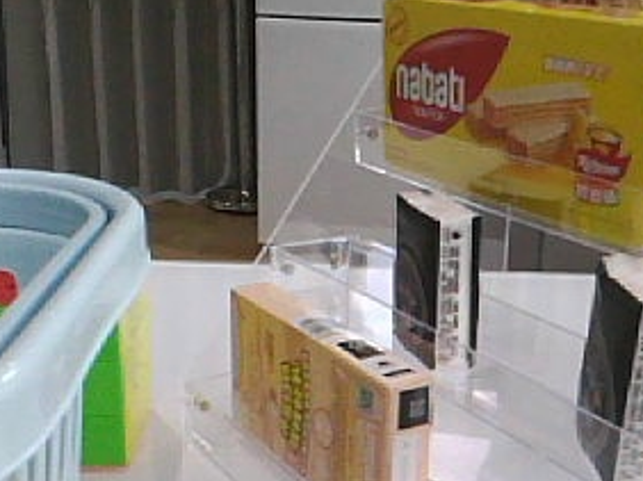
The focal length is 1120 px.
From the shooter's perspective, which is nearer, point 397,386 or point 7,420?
point 7,420

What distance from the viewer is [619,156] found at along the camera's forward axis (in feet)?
1.529

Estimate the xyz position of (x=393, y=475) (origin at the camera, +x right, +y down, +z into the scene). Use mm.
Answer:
(31, 101, 478)

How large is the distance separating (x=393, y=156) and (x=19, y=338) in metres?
0.384

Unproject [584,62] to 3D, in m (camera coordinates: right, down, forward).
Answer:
(0.110, -0.074, 0.475)

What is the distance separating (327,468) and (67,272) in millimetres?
254

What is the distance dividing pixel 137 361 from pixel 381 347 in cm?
15.8

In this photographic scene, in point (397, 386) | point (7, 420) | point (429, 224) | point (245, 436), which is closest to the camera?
point (7, 420)

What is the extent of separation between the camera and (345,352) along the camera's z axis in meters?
0.508

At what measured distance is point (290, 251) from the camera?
631mm

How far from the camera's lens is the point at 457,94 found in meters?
0.554

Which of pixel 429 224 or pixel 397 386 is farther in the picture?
pixel 429 224

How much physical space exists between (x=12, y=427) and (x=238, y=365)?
37.7cm

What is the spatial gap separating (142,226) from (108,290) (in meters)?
0.057

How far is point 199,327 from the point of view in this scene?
0.780 metres

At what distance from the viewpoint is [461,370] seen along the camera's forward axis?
0.501 meters

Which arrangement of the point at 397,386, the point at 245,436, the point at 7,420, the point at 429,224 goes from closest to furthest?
the point at 7,420, the point at 397,386, the point at 429,224, the point at 245,436

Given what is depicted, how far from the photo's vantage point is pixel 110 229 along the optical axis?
34.2 centimetres

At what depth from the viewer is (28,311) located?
0.886 ft

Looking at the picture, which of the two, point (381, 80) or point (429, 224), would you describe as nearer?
point (429, 224)

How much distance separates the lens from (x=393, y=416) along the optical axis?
47.2 centimetres

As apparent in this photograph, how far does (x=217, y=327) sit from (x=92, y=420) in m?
0.220

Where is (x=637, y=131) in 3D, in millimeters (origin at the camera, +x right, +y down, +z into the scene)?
(127, -44, 455)
